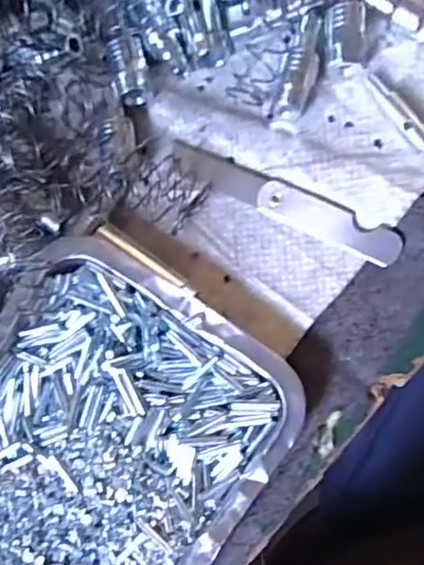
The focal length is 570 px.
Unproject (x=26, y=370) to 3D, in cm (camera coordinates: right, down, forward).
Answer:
(-11.3, 5.5, 33.8)

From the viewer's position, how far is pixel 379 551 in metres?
0.45

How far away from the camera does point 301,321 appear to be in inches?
13.42

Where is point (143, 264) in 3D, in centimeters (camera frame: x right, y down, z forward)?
(-4.0, -0.8, 33.5)

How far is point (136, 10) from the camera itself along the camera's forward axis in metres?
0.37

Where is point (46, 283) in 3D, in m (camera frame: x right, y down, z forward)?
(-0.097, 0.002, 0.337)

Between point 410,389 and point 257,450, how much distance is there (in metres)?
0.21

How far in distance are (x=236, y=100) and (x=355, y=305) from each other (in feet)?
0.46

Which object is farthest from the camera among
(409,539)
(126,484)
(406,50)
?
(409,539)

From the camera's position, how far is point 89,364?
1.108 feet

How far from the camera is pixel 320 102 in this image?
14.24 inches

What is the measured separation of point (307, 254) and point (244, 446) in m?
0.12

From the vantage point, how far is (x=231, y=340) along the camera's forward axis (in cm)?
32.5

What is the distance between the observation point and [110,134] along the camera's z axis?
0.36 metres

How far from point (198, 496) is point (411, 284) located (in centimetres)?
17.7

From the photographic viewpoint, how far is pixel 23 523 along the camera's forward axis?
0.34 meters

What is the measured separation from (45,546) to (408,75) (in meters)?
0.36

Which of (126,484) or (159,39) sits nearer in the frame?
(126,484)

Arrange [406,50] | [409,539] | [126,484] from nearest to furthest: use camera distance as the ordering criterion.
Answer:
[126,484]
[406,50]
[409,539]

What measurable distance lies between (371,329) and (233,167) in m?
0.13

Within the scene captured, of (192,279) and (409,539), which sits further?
(409,539)

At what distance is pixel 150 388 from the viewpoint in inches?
13.32

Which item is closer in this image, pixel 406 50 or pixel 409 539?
pixel 406 50
